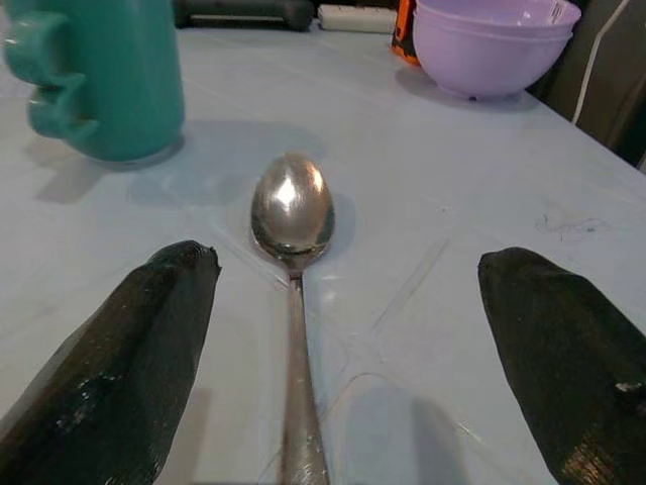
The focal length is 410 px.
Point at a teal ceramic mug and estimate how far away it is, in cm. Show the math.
Location: (99, 61)
Edges: (24, 80), (180, 80)
Size in pixels = 180 - 24 = 156 px
Real size ≈ 8.1 cm
Depth = focal length × real size / size in pixels = 410 × 8.1 / 156 = 21.3 cm
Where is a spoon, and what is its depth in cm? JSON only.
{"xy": [293, 211], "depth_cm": 18.6}
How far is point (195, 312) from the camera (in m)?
0.087
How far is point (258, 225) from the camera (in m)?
0.190
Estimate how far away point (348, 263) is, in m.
0.193
